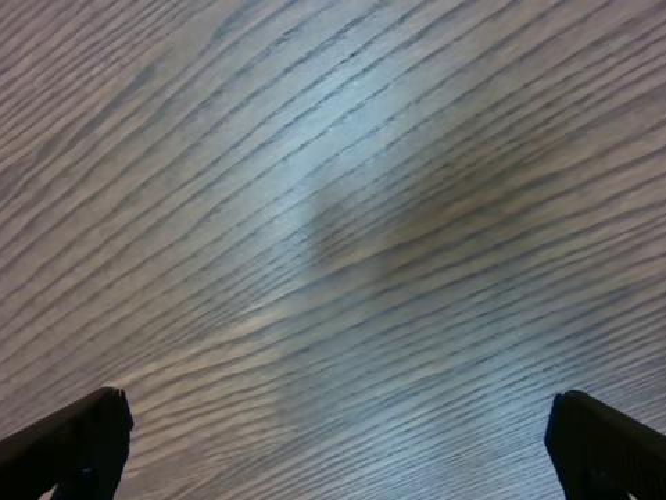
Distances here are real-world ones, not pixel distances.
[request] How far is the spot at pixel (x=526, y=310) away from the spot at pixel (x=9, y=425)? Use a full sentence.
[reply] From the spot at pixel (x=526, y=310) to the spot at pixel (x=9, y=425) it is 293 mm.
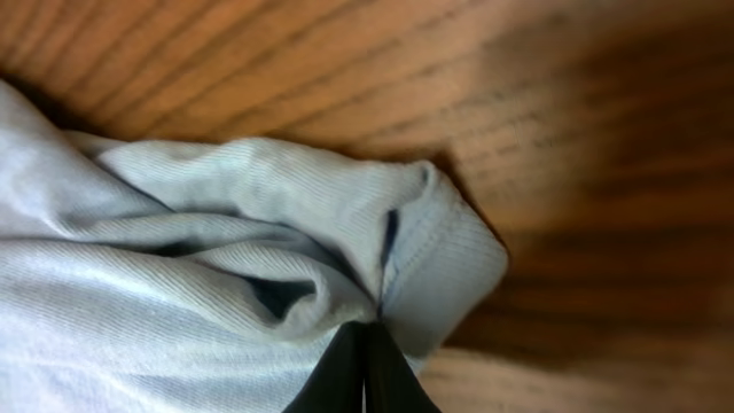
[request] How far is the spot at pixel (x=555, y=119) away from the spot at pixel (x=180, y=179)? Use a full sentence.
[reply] From the spot at pixel (x=555, y=119) to the spot at pixel (x=180, y=179) it is 92 mm.
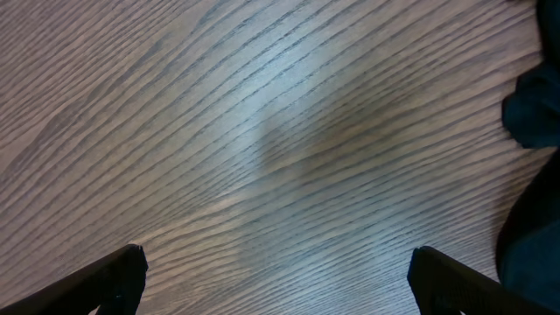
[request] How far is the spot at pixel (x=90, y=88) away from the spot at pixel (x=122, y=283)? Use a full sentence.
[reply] From the spot at pixel (x=90, y=88) to the spot at pixel (x=122, y=283) it is 189 mm.
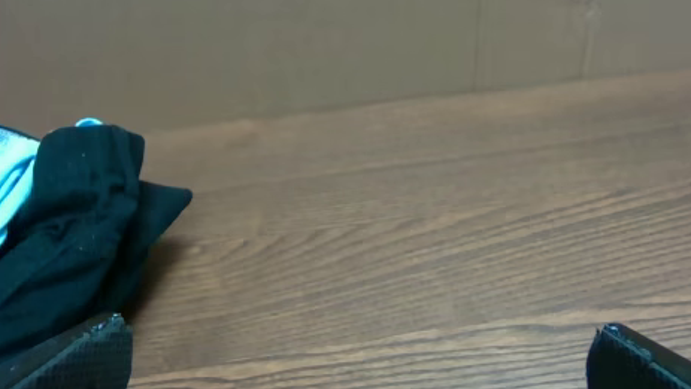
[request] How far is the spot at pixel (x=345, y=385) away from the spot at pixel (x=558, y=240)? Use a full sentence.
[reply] From the spot at pixel (x=345, y=385) to the spot at pixel (x=558, y=240) it is 197 mm.
